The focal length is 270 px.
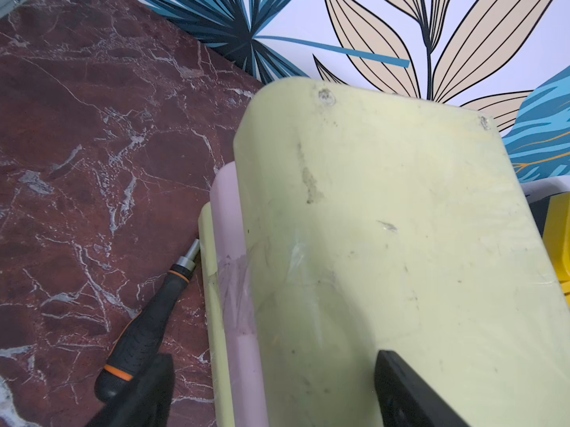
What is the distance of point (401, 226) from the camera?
127 mm

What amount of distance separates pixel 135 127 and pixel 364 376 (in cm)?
34.8

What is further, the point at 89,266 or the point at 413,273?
the point at 89,266

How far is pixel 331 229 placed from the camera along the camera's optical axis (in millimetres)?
112

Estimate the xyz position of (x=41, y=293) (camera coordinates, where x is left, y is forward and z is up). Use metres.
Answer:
(0.226, 0.236, -0.069)

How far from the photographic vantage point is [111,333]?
0.818 ft

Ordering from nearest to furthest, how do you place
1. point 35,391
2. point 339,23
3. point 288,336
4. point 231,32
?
point 288,336 → point 35,391 → point 339,23 → point 231,32

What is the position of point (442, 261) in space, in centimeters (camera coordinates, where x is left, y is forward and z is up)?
(-7.5, 13.2, -2.2)

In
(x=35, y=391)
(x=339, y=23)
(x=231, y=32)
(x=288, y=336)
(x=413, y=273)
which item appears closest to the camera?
(x=288, y=336)

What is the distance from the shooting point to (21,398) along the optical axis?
0.689 ft

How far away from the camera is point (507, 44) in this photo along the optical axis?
1.068ft

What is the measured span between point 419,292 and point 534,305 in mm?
87

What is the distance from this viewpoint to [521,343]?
14.0 cm

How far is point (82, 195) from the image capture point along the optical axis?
0.901 feet

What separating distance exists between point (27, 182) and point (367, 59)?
1.406 ft

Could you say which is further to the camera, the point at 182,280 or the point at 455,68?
the point at 455,68

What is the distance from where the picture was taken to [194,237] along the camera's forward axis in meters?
0.312

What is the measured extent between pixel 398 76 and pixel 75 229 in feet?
1.449

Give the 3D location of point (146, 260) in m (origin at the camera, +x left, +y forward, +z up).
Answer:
(0.150, 0.282, -0.047)

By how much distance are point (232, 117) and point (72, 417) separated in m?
0.359

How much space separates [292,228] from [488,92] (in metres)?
0.413

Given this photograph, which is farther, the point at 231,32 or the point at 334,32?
the point at 231,32

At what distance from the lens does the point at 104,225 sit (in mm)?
275
